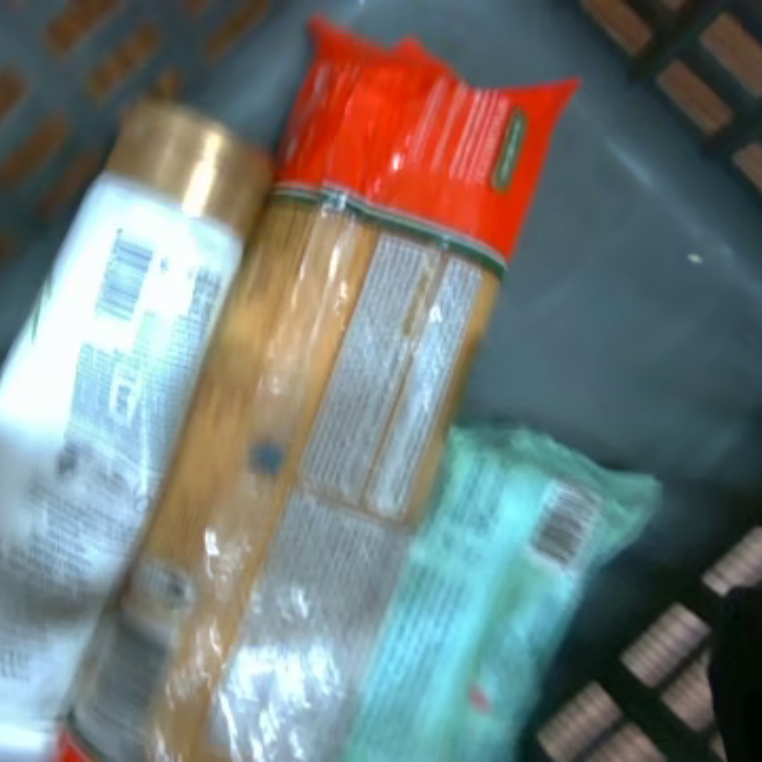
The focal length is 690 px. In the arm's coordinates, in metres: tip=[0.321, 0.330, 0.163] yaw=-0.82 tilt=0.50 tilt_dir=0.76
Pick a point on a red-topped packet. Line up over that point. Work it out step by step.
Red-topped packet: at (377, 403)
Spot straight below the gripper: (335, 516)
Gap right in the image ≈ 0.012 m
Gap up in the image ≈ 0.033 m
Image right, in the arm's axes = (cos(yaw), sin(yaw)) = (cos(-0.82), sin(-0.82)) = (0.682, -0.731)
Image up, in the arm's axes = (-sin(yaw), cos(yaw)) = (0.731, 0.682)
Move = gap right * image right + gap up * image up = 0.012 * (0.682, -0.731) + 0.033 * (0.731, 0.682) = (0.032, 0.014) m
Goal = tip + move = (0.321, 0.330) + (0.032, 0.014) = (0.353, 0.344) m
Distance to move = sqrt(0.032^2 + 0.014^2) = 0.035 m
Lined up before moving (within 0.02 m)? 0.035 >= 0.02, so no
